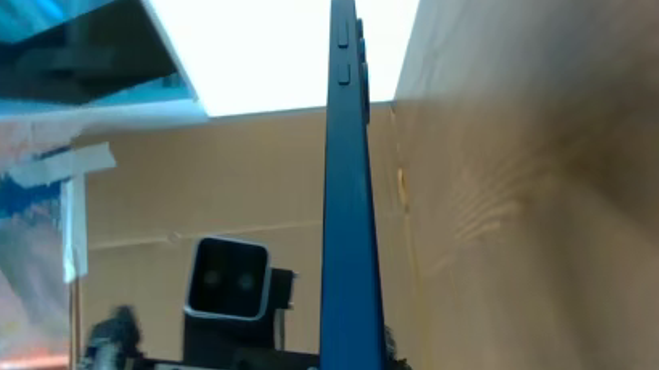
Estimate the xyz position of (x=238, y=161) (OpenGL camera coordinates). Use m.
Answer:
(-0.162, 0.040, -0.946)

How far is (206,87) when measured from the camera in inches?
36.10

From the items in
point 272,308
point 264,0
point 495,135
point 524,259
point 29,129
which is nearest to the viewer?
point 272,308

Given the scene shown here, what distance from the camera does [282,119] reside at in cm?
97.1

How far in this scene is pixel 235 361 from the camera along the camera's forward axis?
0.248 m

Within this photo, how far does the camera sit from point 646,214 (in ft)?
0.854

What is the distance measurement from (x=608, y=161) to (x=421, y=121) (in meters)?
0.473

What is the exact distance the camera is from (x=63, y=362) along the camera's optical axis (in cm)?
85.9

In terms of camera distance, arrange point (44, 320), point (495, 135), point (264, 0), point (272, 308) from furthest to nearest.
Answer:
point (44, 320)
point (264, 0)
point (495, 135)
point (272, 308)

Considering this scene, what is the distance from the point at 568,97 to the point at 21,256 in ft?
2.958

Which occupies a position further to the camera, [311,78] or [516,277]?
[311,78]

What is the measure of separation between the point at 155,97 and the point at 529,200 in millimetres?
760

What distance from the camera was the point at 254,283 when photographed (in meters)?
0.279

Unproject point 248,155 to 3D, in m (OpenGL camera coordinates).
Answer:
(-0.145, 0.052, -0.950)

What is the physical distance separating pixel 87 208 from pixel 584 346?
2.743ft

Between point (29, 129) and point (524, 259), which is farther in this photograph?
point (29, 129)

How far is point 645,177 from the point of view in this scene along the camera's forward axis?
260 mm

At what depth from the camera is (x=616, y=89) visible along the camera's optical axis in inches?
11.07

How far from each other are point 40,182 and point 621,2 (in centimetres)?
93.7

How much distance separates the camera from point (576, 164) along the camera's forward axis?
0.329 meters

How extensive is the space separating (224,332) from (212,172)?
2.264ft

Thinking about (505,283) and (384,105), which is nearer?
(505,283)

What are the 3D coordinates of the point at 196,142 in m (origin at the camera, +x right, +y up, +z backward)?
(-0.239, 0.075, -0.954)
